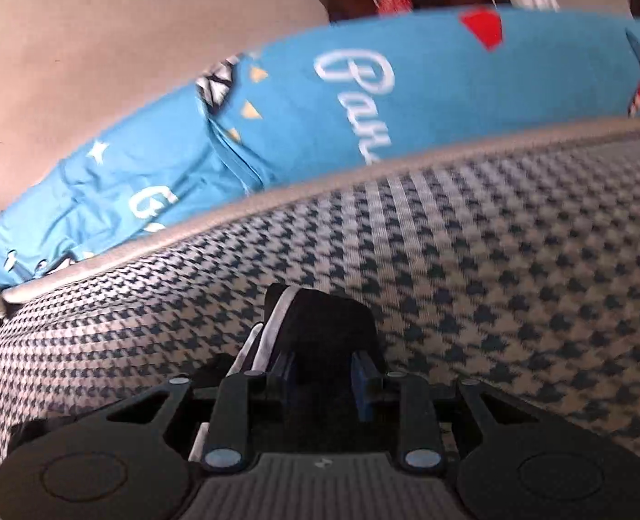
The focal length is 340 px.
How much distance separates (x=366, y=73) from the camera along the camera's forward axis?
34.4 centimetres

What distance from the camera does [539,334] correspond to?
0.600 feet

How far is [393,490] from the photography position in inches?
1.80

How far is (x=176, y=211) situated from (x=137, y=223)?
0.069 metres

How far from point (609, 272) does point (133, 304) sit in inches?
18.74

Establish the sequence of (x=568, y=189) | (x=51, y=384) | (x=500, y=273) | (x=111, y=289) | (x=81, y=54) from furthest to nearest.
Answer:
(x=81, y=54), (x=111, y=289), (x=51, y=384), (x=568, y=189), (x=500, y=273)

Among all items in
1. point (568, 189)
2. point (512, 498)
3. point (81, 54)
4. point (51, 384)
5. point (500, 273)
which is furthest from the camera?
point (81, 54)

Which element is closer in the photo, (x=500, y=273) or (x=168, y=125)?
(x=500, y=273)

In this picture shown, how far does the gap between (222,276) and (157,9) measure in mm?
1066

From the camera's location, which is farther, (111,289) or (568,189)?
(111,289)

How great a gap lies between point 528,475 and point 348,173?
1.218 ft

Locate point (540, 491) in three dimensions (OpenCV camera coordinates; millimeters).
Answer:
(37, 38, 38)

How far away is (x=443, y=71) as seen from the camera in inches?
13.12

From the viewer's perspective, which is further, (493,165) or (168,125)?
(168,125)

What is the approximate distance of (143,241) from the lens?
1.436 ft

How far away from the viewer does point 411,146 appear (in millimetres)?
373

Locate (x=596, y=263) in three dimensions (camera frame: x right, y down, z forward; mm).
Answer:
(213, -1, 198)

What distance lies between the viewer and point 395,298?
0.246 meters

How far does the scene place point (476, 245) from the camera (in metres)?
0.255

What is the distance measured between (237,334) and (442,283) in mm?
168

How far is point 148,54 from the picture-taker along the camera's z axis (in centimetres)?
84.0

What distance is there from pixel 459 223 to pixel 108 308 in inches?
16.43

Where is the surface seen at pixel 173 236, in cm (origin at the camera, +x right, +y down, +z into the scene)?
(-19.7, -3.3, 43.0)
